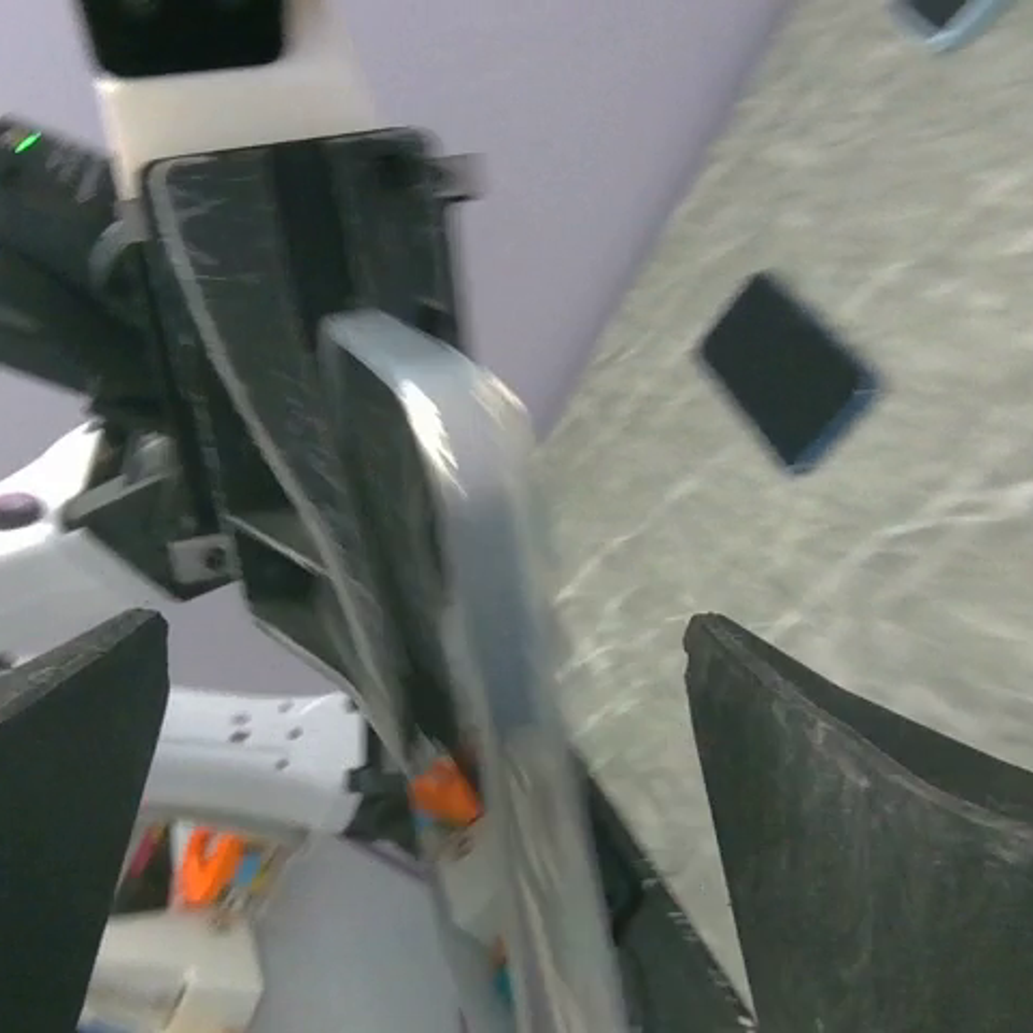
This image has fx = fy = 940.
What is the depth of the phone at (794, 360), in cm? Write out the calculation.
Physical span: about 6.7 cm
Edges: (743, 412), (827, 328)
Span in the image = sqrt((827 - 743)^2 + (412 - 328)^2) = 119 px
Depth = focal length * physical span / span in the image = 940 * 6.7 / 119 = 52.9 cm
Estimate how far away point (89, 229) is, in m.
0.256
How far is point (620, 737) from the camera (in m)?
0.569
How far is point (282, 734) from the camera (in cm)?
50.0
